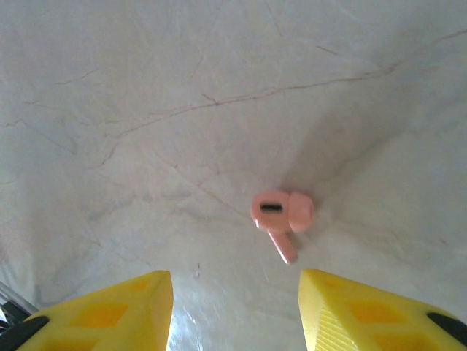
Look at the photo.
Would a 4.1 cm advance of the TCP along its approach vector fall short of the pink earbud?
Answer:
no
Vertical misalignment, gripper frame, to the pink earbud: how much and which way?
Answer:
up by 1.5 cm
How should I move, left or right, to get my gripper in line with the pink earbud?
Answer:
right
